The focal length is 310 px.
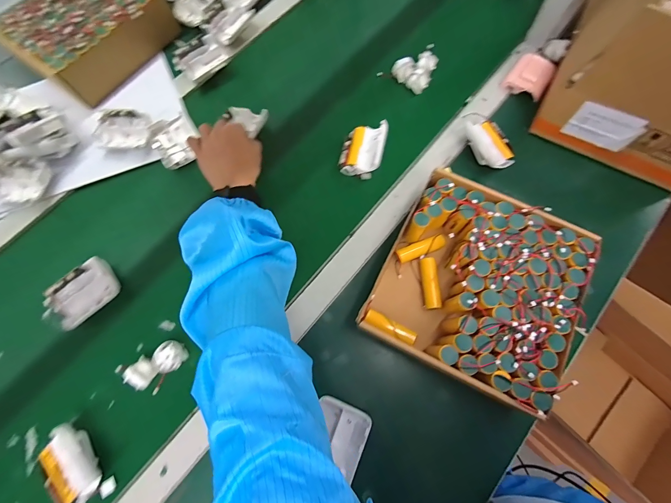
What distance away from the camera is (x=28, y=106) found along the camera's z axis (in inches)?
21.21

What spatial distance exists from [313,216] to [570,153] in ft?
1.502

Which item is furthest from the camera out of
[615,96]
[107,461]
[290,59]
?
[290,59]

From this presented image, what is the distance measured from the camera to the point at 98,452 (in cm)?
38.6

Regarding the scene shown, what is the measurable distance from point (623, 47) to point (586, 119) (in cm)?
17.7

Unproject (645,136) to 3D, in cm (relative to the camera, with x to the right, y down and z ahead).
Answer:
(43.4, -16.1, 43.5)

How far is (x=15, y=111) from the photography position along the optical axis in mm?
521

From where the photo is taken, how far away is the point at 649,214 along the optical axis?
486mm

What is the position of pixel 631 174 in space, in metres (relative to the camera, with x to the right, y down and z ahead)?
(0.464, -0.120, 0.486)

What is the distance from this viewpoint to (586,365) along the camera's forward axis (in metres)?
0.904

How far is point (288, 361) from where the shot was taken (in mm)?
283

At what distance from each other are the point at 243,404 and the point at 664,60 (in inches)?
28.14

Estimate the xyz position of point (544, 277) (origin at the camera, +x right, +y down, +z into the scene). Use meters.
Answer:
(0.254, 0.032, 0.379)

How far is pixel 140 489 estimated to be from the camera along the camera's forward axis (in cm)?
37.8

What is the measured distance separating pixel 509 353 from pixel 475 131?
1.074ft

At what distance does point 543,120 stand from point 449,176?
0.222 meters

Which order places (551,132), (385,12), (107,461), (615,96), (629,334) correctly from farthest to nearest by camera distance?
1. (385,12)
2. (629,334)
3. (615,96)
4. (551,132)
5. (107,461)

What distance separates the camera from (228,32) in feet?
1.884

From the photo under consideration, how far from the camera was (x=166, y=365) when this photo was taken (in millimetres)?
400

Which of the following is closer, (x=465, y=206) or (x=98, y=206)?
(x=465, y=206)

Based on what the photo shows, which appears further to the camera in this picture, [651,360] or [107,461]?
[651,360]

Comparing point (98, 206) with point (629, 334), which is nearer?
point (98, 206)

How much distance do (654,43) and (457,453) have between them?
2.141 ft
